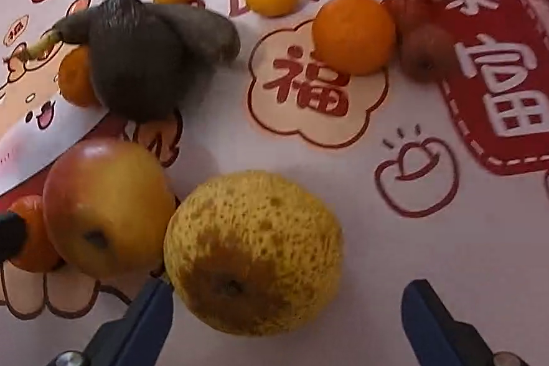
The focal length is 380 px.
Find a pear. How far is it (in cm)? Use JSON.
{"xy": [251, 253], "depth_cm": 12.4}
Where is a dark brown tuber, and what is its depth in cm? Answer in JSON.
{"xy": [142, 60], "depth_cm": 17.7}
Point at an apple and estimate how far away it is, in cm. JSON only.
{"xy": [108, 205], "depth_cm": 14.4}
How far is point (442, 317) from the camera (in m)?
0.089
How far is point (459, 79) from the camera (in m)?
0.193
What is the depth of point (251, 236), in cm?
12.5
